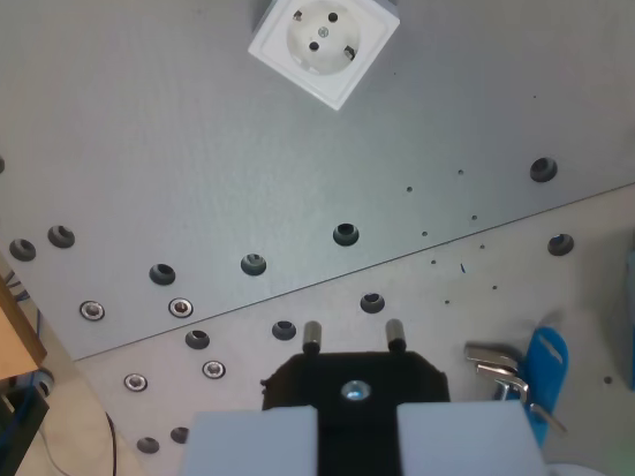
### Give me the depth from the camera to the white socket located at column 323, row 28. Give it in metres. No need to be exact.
0.40 m

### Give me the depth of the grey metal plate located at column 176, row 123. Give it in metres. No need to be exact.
0.46 m

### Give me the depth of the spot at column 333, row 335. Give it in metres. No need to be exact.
0.54 m

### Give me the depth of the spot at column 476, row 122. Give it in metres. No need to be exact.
0.46 m

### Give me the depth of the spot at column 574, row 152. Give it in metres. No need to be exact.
0.47 m

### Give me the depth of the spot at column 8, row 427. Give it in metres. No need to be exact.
1.72 m

